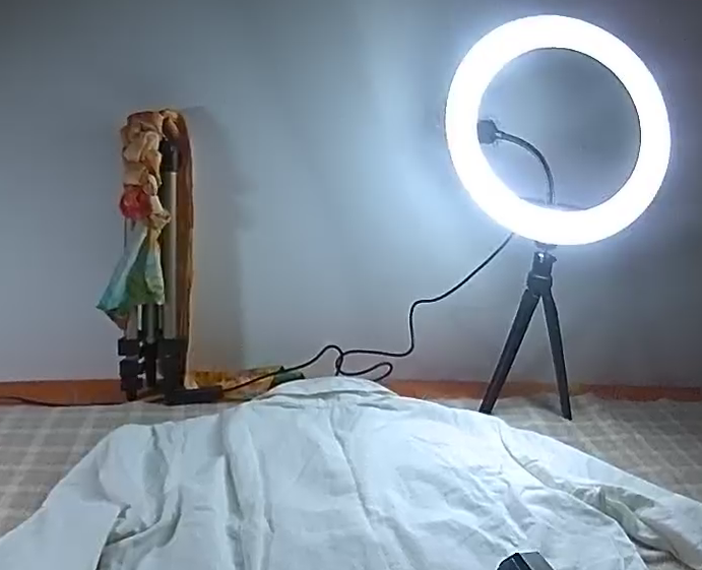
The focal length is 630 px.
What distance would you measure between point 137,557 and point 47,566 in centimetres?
6.9

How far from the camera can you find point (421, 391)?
2.466ft

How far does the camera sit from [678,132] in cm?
75.2

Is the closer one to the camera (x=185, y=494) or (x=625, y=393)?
(x=185, y=494)

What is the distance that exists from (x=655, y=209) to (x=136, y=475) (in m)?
0.700

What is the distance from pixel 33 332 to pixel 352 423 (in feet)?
1.326

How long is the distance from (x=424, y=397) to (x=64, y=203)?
48.1 cm

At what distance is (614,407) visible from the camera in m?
0.747

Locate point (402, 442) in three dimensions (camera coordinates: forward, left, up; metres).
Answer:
(0.605, -0.054, -0.154)

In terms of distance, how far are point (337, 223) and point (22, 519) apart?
0.468m

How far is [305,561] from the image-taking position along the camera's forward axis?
0.422m

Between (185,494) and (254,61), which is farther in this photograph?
(254,61)

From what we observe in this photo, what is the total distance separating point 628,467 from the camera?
1.958 ft

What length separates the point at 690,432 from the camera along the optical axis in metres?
0.682

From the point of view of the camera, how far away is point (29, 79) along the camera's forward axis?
0.622m

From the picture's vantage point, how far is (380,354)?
2.536 feet

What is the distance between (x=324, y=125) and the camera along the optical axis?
0.699 m

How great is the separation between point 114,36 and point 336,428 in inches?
19.57

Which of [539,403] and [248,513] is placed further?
[539,403]

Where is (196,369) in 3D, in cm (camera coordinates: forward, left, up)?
(73.2, 18.6, -10.1)

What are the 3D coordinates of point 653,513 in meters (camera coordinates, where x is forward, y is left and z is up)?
(0.481, -0.278, -0.187)
